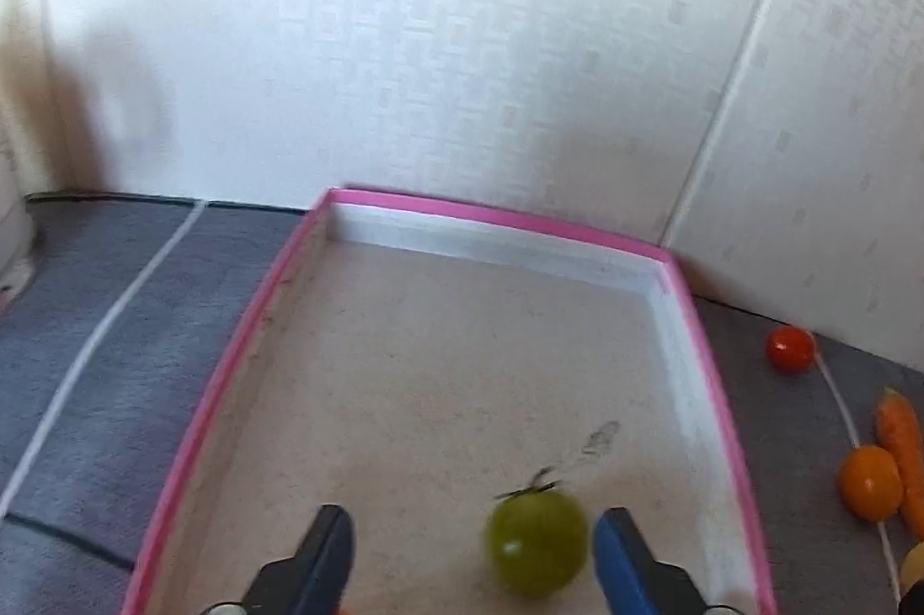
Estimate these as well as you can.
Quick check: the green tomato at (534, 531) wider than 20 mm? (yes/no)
Yes
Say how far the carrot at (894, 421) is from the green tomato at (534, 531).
237 mm
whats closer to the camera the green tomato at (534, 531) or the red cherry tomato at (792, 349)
The green tomato
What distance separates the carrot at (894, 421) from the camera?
223 mm
